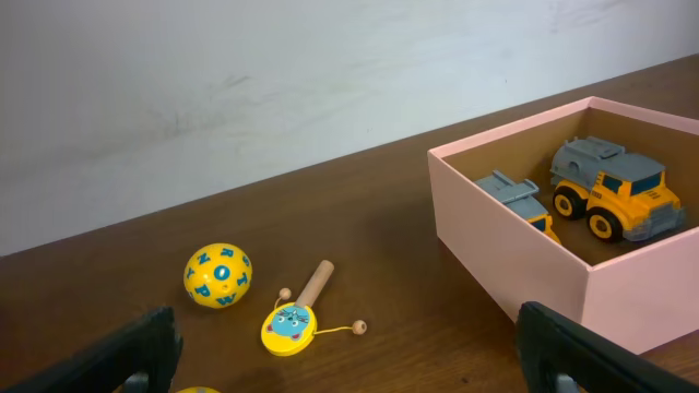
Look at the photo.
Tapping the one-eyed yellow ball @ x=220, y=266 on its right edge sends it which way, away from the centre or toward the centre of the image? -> away from the centre
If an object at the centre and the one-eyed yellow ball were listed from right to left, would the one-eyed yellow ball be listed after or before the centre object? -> after
